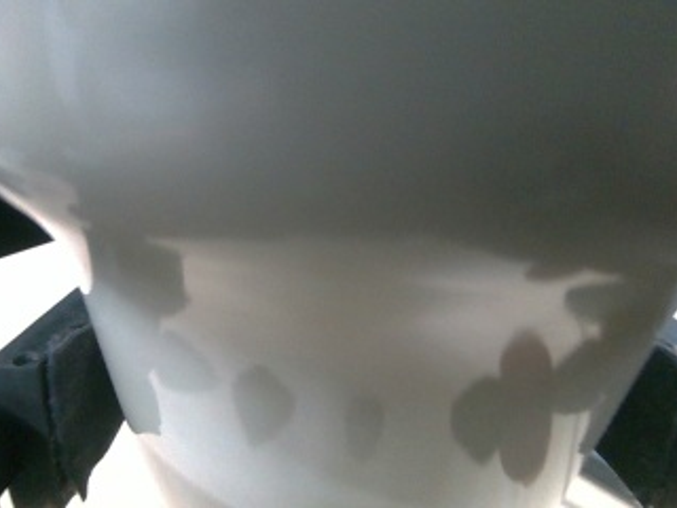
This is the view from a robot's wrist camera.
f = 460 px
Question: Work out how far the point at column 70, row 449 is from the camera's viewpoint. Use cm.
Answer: 6.2

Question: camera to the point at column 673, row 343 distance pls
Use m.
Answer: 0.069

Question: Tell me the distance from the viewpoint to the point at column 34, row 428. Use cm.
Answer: 5.8

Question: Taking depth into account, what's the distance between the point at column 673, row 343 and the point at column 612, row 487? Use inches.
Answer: 6.7

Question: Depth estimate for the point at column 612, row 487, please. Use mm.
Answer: 202

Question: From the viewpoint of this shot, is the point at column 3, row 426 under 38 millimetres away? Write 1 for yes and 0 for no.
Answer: 0

